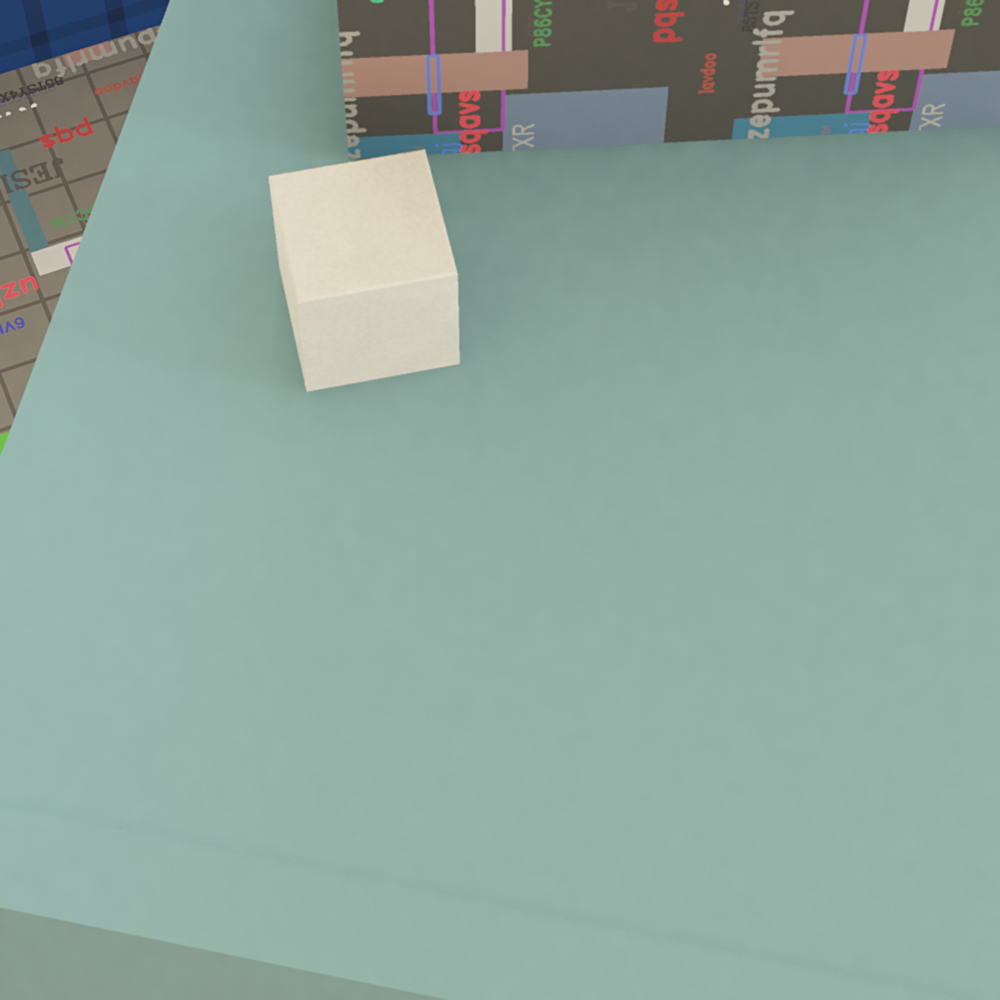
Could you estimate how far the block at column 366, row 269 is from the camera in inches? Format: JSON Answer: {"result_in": 15.6}
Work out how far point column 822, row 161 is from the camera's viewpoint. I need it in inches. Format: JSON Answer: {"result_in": 17.3}
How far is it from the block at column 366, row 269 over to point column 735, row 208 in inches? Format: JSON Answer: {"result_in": 2.8}
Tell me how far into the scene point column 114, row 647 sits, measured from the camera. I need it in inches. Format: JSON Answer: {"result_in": 15.4}
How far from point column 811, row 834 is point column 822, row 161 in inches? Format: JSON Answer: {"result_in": 4.9}
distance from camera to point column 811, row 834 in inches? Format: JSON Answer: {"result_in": 14.8}
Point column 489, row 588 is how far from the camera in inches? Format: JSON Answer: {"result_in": 15.6}
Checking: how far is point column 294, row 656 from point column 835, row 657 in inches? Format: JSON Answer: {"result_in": 3.2}
